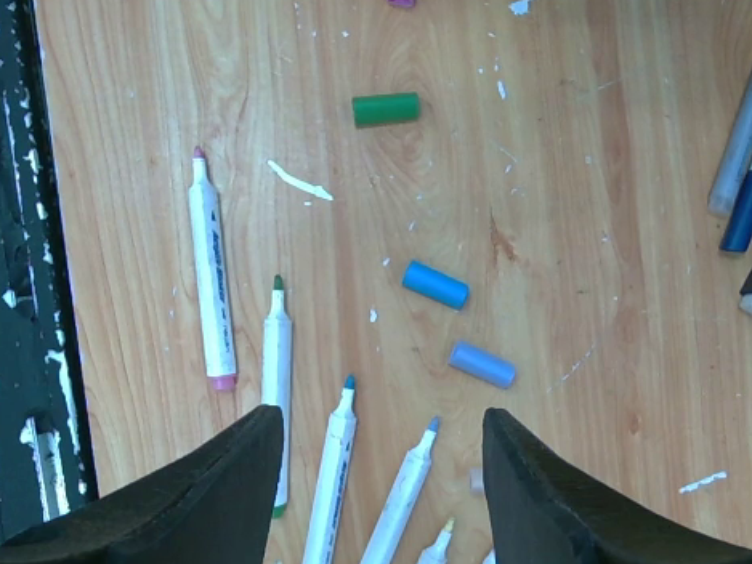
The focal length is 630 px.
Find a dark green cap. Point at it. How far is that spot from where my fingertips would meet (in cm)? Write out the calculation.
Where the fingertips would meet: at (380, 426), depth ≈ 14.9 cm
Dark green cap: at (384, 108), depth ≈ 28.7 cm
Forward = object depth - fingertip depth = 28.7 - 14.9 = 13.8 cm
Right of the fingertips ≈ -0.4 cm
Down from the fingertips ≈ -12.8 cm
Total distance = sqrt(forward^2 + right^2 + down^2) = sqrt(13.8^2 + (-0.4)^2 + (-12.8)^2) = 18.8 cm
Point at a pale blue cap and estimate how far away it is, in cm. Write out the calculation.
Position in the image: (480, 366)
Opposite edges: (451, 351), (516, 379)
Apparent size = sqrt((516 - 451)^2 + (379 - 351)^2) = 71 px
True size ≈ 3.3 cm
Depth = focal length * true size / apparent size = 630 * 3.3 / 71 = 29.3 cm
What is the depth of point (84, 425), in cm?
29.0
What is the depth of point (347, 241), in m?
0.30
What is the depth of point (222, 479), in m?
0.10
